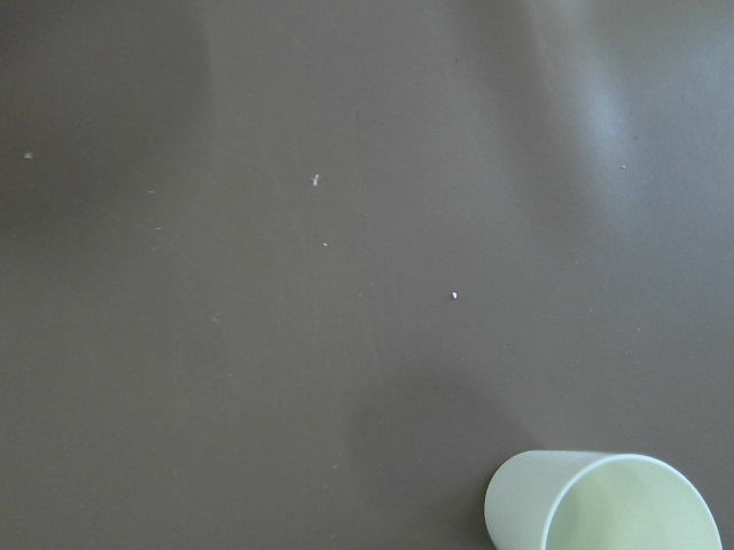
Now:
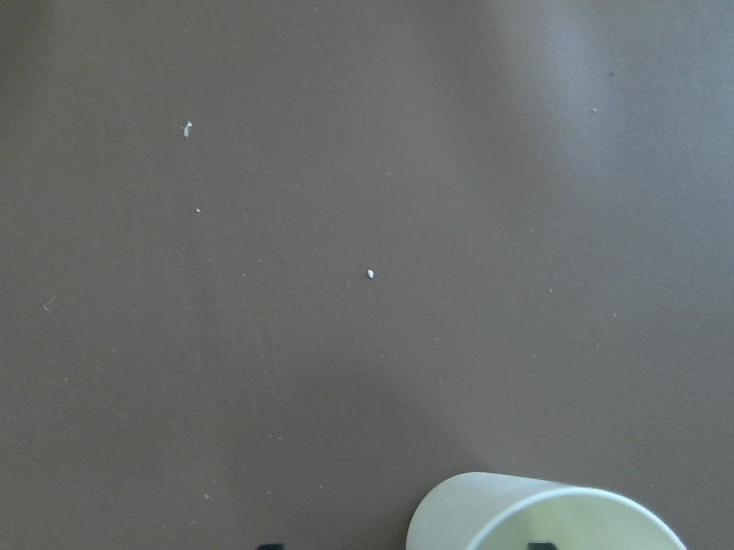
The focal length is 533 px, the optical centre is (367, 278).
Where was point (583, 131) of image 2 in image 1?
[615, 183]
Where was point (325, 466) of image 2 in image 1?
[423, 443]
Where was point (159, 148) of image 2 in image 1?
[294, 195]
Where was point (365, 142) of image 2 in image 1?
[448, 191]
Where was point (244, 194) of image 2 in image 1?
[358, 232]
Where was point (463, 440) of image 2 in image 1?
[526, 425]
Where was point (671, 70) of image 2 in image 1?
[683, 134]
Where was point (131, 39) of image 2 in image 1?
[269, 108]
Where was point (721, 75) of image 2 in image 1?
[722, 138]
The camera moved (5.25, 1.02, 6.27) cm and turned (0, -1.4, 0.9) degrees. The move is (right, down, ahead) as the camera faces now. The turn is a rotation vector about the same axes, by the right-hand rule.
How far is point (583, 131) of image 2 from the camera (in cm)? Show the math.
In image 1: (615, 183)
Lens distortion: small
With the camera's turn undone = (615, 183) rotated by (0, 1.4, -0.9) degrees = (629, 178)
Parallax in y = 178 - 131 = 47 px
Pixels from centre = 178 - 278 = -100 px
Depth = (focal length · move down - pixels from centre · move ahead) / parallax = (533 · 1.02 - (-100) · 6.27) / 47 = (543.66 - (-627)) / 47 = 1170.66 / 47 = 24.9 cm
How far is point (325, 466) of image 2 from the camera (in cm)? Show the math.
In image 1: (423, 443)
Lens distortion: small
With the camera's turn undone = (423, 443) rotated by (0, 1.4, -0.9) degrees = (439, 442)
Parallax in x = 439 - 325 = 114 px
Pixels from centre = 439 - 367 = 72 px
Depth = (focal length · move right - pixels from centre · move ahead) / parallax = (533 · 5.25 - 72 · 6.27) / 114 = (2798.25 - 451.44) / 114 = 2346.81 / 114 = 20.6 cm
